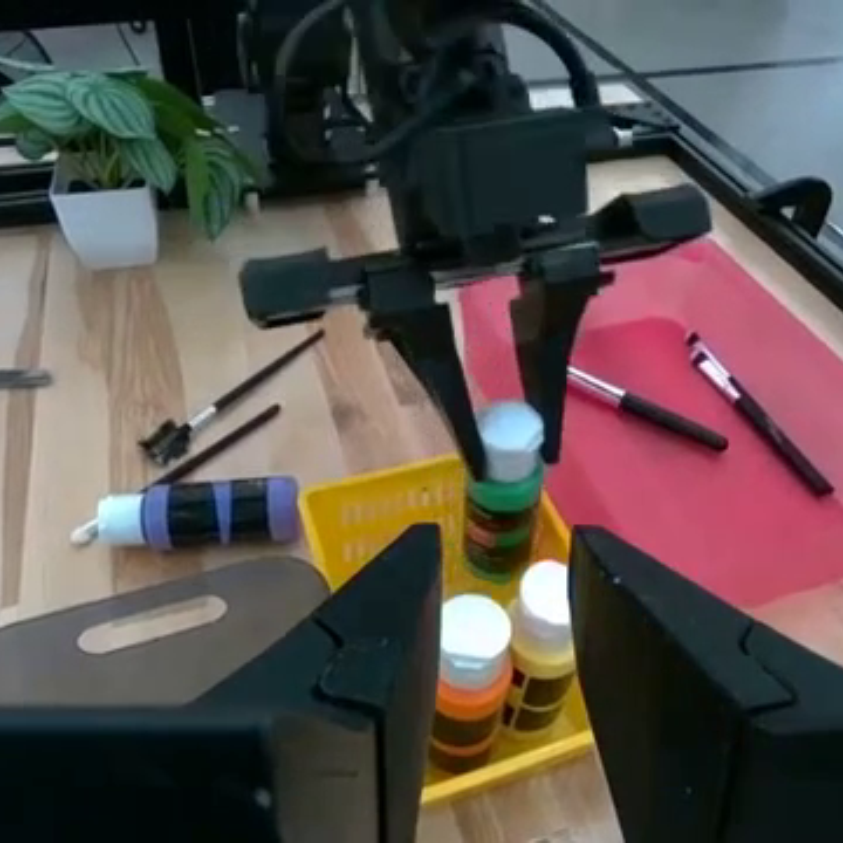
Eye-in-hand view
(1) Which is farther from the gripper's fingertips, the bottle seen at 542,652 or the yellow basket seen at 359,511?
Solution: The yellow basket.
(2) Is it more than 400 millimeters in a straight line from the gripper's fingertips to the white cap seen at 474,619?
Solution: No.
